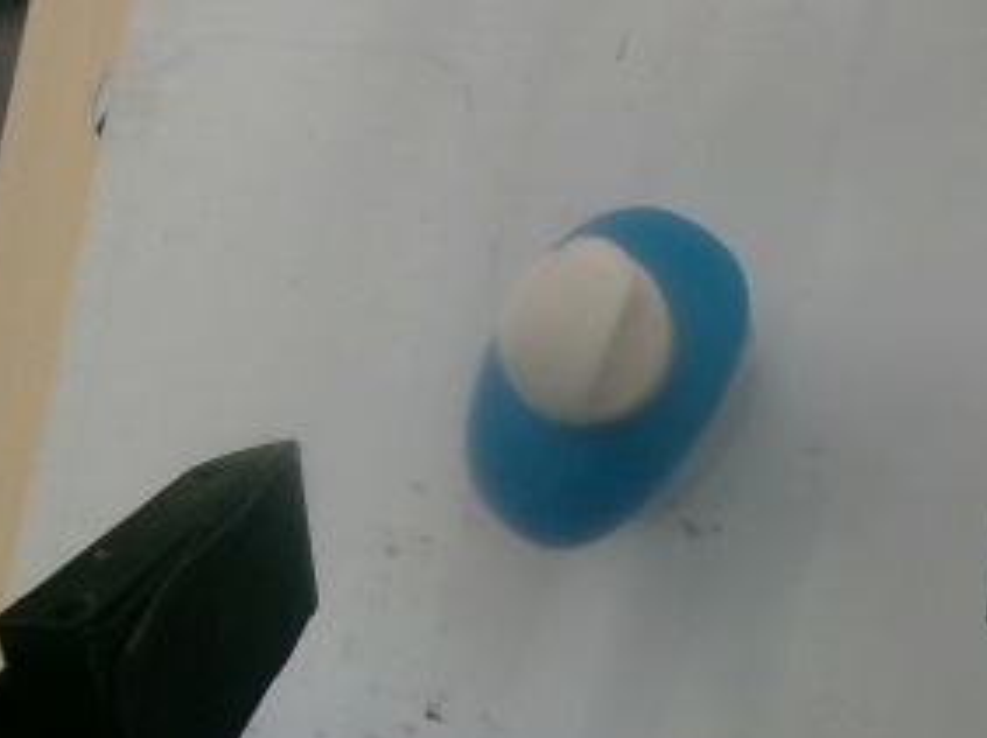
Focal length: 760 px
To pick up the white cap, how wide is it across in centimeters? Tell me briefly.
Best guess: 3.0 cm.
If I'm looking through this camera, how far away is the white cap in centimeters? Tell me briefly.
About 13.2 cm.
